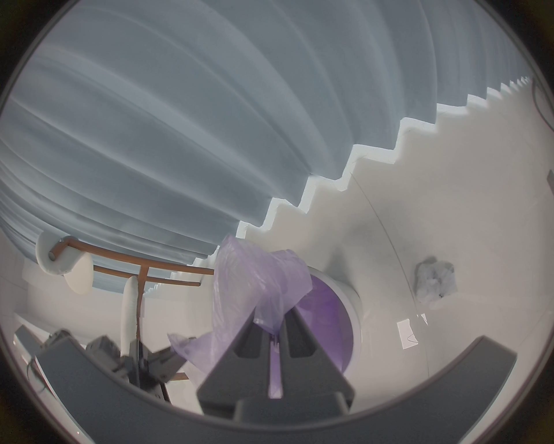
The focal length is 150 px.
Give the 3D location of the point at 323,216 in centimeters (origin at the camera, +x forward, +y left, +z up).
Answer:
(47.8, -15.3, 2.2)

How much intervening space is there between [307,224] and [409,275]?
33.7 centimetres

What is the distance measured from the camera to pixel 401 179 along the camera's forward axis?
33.8 cm

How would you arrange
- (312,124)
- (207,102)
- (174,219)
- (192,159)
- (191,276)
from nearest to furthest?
1. (207,102)
2. (312,124)
3. (192,159)
4. (174,219)
5. (191,276)

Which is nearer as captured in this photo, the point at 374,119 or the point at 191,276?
the point at 374,119

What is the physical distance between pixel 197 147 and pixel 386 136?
0.559 meters

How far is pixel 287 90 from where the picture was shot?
0.727 feet

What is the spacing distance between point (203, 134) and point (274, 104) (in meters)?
0.161

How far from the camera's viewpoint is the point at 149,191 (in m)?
0.413

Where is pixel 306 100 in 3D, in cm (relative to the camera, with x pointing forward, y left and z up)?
(24.6, -6.0, 24.5)

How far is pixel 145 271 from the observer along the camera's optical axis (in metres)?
0.394

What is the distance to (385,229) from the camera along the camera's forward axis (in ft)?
1.117

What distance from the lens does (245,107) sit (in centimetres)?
28.3

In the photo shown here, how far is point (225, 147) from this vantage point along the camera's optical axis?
0.957 ft

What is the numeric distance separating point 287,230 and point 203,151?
15.28 inches

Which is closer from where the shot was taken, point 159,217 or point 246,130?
point 246,130

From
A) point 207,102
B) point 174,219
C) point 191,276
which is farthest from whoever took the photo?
point 191,276

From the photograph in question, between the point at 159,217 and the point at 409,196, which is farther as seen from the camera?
the point at 159,217

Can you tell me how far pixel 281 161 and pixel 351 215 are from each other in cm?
25.8

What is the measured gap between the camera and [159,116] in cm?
26.0

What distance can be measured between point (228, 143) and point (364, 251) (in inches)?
16.83

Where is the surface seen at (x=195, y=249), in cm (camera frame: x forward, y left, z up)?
(70.1, 41.4, -13.3)

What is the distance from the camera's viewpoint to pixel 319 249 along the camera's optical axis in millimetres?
455
